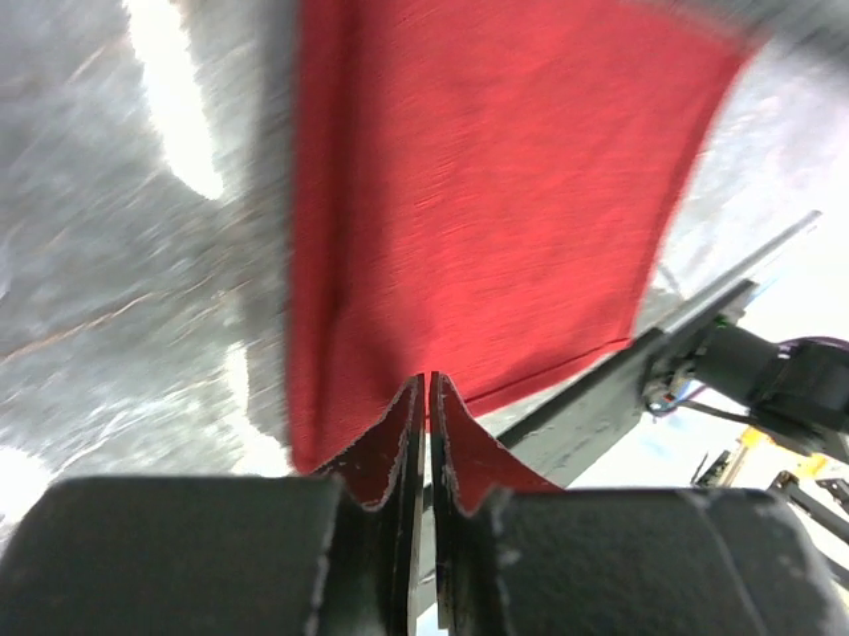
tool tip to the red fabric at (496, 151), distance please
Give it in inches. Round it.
4 inches
